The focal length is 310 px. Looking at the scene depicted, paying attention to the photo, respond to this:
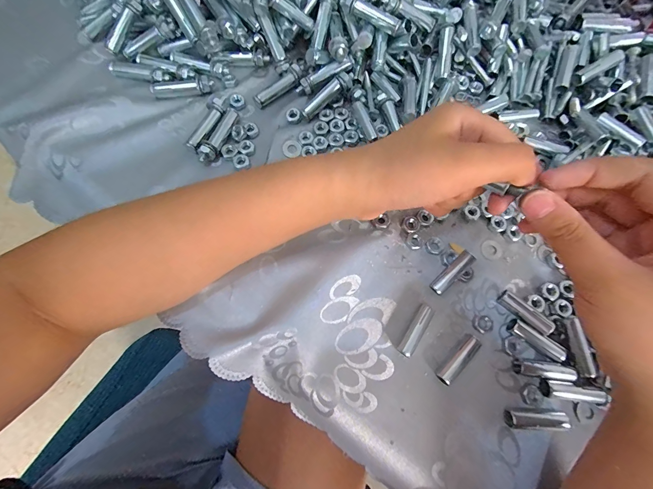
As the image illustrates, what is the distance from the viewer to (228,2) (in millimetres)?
274

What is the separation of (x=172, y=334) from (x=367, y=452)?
1.364 ft

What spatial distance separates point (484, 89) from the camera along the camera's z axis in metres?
0.30

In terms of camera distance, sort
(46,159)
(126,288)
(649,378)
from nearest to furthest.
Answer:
1. (649,378)
2. (126,288)
3. (46,159)

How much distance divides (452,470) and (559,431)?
79 millimetres

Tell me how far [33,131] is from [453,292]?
36.7 centimetres

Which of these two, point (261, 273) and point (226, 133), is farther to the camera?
point (226, 133)

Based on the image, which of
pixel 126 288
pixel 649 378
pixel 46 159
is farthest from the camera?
pixel 46 159

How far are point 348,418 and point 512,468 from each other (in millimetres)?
112

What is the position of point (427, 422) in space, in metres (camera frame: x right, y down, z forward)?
(0.069, 0.122, 0.212)

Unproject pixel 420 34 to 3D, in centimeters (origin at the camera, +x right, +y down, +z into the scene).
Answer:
(8.7, -19.4, 28.8)

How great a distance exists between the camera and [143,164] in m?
0.26

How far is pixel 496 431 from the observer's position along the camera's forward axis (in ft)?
0.70

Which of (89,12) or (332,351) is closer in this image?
(332,351)

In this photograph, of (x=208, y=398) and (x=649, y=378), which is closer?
(x=649, y=378)

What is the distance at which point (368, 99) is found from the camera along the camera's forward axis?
0.920 feet

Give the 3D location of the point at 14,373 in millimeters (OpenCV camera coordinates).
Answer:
(-172, 71, 172)

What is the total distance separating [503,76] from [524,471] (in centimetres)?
32.3

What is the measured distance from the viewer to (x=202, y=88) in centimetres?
27.9

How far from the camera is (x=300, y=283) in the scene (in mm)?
231

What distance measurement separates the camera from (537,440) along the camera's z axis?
21.3 cm

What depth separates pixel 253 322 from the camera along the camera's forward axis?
0.23 meters

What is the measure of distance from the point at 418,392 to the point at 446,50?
0.28 m
